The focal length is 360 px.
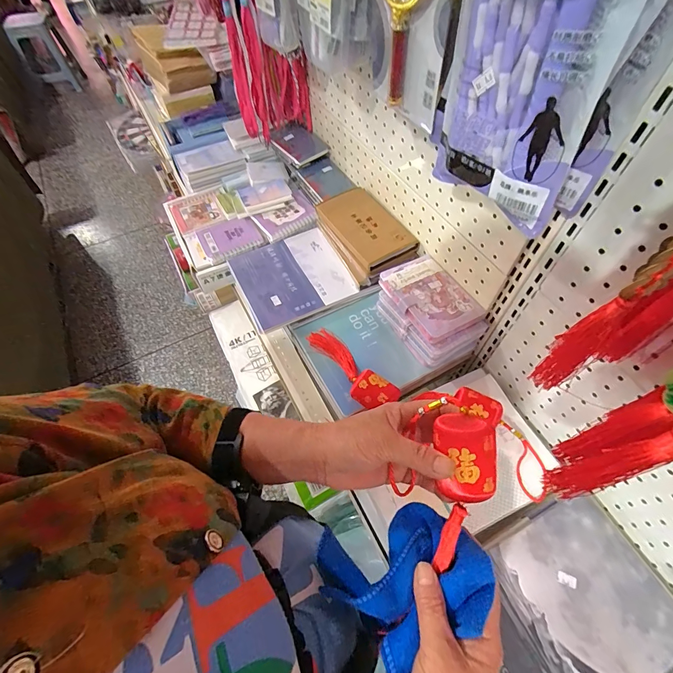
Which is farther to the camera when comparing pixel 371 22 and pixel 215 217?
pixel 215 217

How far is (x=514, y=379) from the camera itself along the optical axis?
1.799 feet

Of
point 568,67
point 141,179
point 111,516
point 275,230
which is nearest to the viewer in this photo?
point 111,516

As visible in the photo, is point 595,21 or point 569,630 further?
point 569,630

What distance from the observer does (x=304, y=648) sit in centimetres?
27.3

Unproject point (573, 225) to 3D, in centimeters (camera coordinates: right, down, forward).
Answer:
(24.3, -11.4, 36.7)

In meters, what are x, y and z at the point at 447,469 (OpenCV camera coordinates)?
(0.087, 0.104, 0.280)

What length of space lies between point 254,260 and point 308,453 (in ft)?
1.49

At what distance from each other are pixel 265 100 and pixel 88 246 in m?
1.59

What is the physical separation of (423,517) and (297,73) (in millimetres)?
756

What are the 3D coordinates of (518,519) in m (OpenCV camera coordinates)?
(0.245, 0.247, 0.482)

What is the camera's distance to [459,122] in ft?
1.04

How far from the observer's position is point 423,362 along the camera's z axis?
572 millimetres

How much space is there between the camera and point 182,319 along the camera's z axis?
1.60m

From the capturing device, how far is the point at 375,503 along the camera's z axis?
53.2 cm

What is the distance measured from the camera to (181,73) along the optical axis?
0.83 m

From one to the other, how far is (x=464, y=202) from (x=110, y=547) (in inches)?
19.86

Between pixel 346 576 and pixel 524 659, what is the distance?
10.41 inches

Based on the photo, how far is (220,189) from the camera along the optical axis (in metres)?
0.79

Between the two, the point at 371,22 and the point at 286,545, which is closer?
the point at 286,545

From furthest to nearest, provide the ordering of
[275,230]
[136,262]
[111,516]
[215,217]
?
[136,262]
[215,217]
[275,230]
[111,516]

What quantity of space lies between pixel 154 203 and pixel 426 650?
2.20 metres

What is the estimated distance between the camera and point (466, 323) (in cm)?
53.0
